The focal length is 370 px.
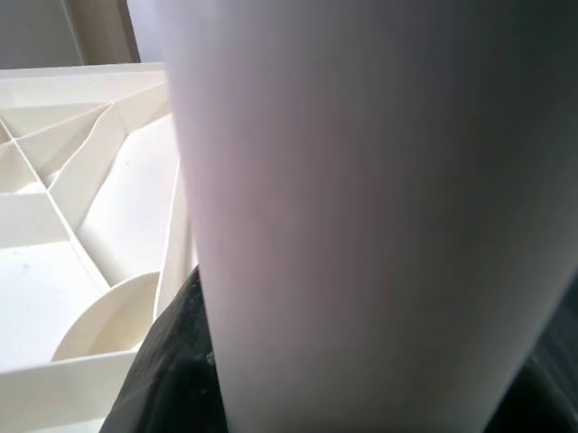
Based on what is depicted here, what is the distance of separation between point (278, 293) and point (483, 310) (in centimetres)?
3.1

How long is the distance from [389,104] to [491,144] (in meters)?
0.014

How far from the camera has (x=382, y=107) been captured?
0.140 ft

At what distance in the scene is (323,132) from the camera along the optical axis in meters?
0.045

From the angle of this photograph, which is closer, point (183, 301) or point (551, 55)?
point (551, 55)

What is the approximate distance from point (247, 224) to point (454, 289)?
3.1 cm

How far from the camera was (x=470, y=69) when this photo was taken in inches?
1.60

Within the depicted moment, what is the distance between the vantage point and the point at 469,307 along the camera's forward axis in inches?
2.13

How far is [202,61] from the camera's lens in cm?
4.3

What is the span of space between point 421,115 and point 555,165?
19 mm

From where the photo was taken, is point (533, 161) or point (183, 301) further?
point (183, 301)

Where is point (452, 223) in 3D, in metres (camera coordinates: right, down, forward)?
(0.021, 0.002, 0.048)

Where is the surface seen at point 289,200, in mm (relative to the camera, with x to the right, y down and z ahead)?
(0, -1, 50)

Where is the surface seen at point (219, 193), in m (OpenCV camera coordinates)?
(-0.010, -0.003, 0.053)

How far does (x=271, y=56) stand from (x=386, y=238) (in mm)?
27

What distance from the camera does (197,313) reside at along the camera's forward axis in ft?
0.215

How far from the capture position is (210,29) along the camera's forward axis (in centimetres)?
4.1

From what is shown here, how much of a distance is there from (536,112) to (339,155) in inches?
0.92

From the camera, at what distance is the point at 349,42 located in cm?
4.1

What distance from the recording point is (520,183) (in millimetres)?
47
